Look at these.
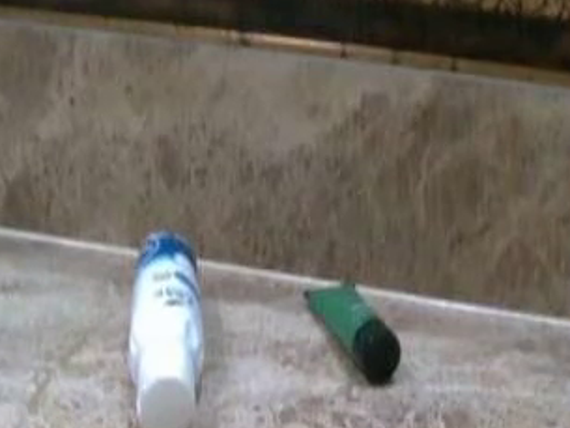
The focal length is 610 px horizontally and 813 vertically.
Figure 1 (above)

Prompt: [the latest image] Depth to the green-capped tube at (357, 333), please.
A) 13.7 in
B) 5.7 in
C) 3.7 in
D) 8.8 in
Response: A)

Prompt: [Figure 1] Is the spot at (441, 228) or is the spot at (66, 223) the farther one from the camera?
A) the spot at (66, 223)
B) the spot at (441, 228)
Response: A)

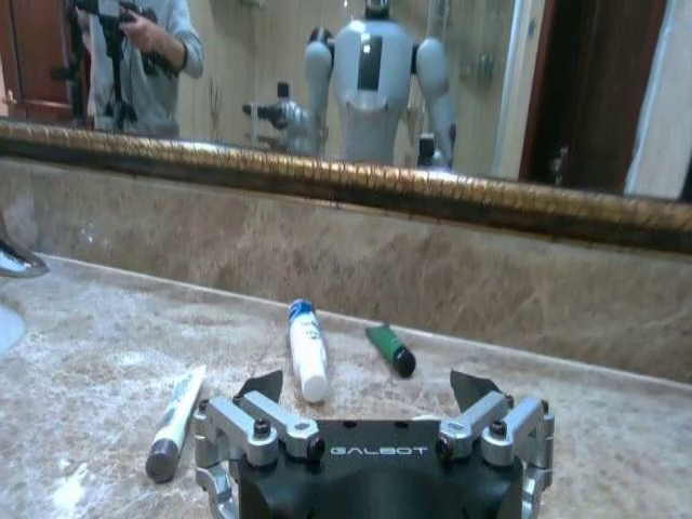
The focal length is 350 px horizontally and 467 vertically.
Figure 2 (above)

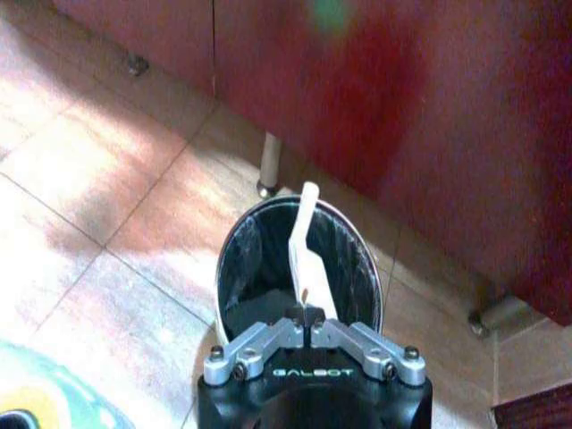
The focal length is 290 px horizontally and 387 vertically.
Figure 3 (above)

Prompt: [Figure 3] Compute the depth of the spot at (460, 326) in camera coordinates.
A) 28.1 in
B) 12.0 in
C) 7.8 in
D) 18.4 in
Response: A)

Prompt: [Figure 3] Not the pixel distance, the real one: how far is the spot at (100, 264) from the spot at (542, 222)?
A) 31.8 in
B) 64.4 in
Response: A)

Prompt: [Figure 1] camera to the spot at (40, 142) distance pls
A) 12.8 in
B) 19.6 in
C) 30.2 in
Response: B)

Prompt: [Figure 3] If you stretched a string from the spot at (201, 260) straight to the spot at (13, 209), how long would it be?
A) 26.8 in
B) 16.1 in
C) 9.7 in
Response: B)

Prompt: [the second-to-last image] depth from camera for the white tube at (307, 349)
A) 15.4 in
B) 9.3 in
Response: A)

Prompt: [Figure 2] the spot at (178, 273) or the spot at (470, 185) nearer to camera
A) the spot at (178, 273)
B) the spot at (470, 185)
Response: B)

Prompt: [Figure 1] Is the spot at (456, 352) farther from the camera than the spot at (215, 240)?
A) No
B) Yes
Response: A)

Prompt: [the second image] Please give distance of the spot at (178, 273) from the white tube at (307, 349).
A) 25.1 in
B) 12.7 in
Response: B)

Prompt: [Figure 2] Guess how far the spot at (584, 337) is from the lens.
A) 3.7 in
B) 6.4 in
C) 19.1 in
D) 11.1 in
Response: C)

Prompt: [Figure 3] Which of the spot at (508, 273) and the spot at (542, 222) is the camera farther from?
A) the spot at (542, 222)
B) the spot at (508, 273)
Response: B)

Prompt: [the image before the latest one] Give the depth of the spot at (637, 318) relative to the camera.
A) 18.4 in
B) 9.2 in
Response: A)

